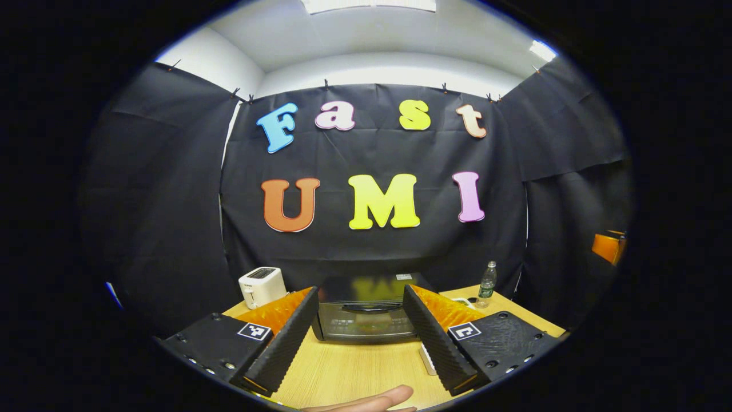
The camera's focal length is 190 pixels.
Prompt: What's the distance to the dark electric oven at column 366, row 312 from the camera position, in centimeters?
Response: about 35.1 cm

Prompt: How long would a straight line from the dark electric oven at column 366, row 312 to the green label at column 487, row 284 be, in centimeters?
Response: about 42.3 cm

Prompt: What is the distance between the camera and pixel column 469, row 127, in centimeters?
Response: about 81.8 cm

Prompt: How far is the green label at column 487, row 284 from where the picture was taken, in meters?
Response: about 0.460 m

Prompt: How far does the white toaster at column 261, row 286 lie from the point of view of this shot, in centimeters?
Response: about 48.6 cm

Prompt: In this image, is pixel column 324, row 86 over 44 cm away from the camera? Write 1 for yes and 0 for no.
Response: 1

